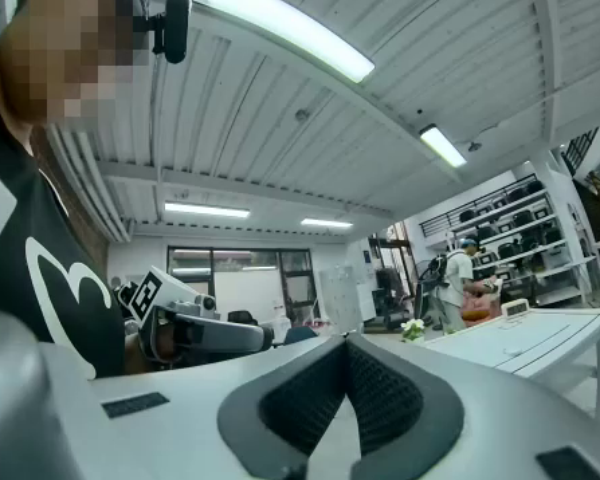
The camera sees the surface at (257, 224) at a depth of 4.6 m.
Measured from the camera, the closer of the surface at (355, 204) and the surface at (203, 170) is the surface at (203, 170).
The nearer to the camera, of the surface at (361, 67) and the surface at (340, 129), is the surface at (361, 67).
